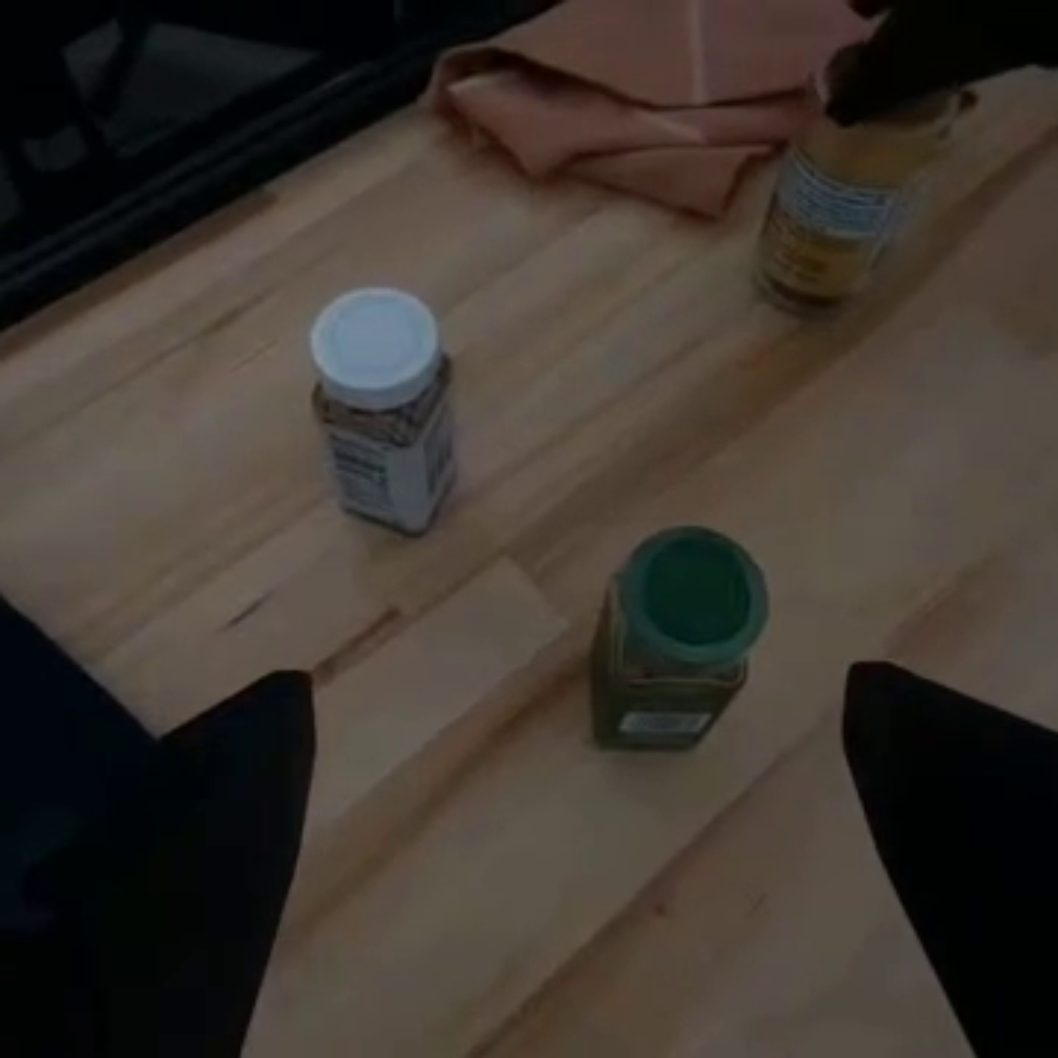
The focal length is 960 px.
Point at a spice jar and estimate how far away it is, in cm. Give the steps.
Location: (380, 395)
Edge pixels: (316, 413), (448, 409)
Size in the image = √((448 − 316)² + (413 − 409)²) = 132 px
Physical size ≈ 4.9 cm
Depth = focal length × physical size / size in the image = 960 × 4.9 / 132 = 35.6 cm
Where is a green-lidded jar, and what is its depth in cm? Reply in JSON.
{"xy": [686, 598], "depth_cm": 28.6}
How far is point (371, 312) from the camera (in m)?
0.335
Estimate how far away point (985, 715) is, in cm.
8.7
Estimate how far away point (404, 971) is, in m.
0.337
